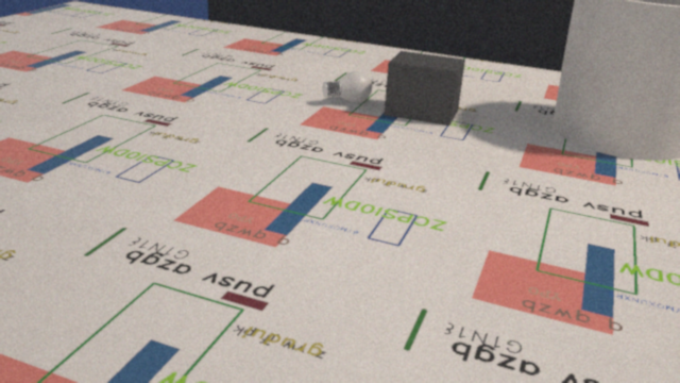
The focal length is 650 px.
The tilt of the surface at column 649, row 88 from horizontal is 88 degrees.
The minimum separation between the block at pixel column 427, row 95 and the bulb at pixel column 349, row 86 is 1.6 cm.
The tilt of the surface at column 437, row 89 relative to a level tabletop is 90 degrees.
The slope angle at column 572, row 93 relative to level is 88 degrees.
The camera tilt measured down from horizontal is 27 degrees.
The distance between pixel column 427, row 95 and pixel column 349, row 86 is 6.3 cm.
